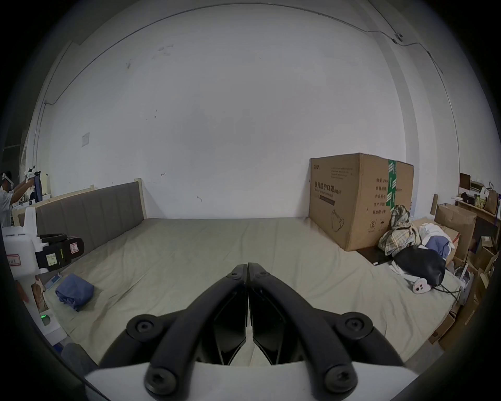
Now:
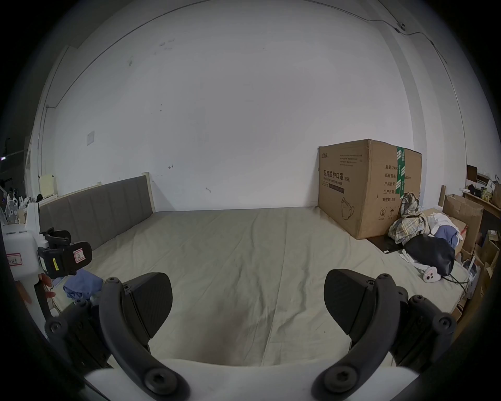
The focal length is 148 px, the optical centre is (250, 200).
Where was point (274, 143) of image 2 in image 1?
[266, 154]
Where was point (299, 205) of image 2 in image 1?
[290, 216]
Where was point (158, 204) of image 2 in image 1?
[149, 211]
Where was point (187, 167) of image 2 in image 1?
[179, 175]
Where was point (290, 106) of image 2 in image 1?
[284, 117]
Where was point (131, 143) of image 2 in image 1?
[125, 148]
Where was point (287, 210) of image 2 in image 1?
[278, 221]
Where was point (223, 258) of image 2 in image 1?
[212, 269]
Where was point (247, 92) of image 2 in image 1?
[241, 101]
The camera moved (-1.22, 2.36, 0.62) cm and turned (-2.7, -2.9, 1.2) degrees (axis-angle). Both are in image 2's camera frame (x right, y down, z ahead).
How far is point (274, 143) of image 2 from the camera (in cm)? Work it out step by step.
Same point in image 1: (266, 154)
Lens distortion: small
Without the rotation = (266, 154) rotated by (2.7, 2.9, -1.2) degrees = (273, 145)
Shift in y = 145 - 143 = 2 px, too small to triangulate
Estimated depth ≈ 108.8 cm
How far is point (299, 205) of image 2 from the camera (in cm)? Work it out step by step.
Same point in image 1: (290, 216)
Lens distortion: small
Without the rotation = (290, 216) rotated by (2.7, 2.9, -1.2) degrees = (298, 208)
Shift in y = 208 - 205 = 3 px, too small to triangulate
Estimated depth ≈ 121.1 cm
